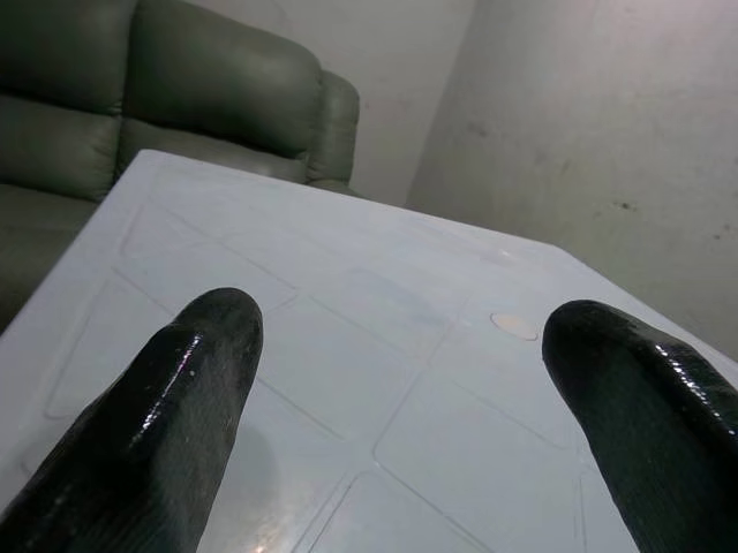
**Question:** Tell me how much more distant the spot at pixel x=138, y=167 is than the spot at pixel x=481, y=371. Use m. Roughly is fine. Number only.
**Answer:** 0.21

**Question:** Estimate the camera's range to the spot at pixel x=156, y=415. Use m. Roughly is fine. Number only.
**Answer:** 0.06

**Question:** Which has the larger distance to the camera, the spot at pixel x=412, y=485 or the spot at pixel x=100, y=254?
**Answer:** spot at pixel x=100, y=254

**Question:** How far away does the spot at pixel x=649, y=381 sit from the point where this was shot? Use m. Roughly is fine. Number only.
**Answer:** 0.07

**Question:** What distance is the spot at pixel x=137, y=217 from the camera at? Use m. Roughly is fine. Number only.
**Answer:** 0.43

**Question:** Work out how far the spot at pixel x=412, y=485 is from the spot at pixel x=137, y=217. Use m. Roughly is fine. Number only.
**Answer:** 0.34

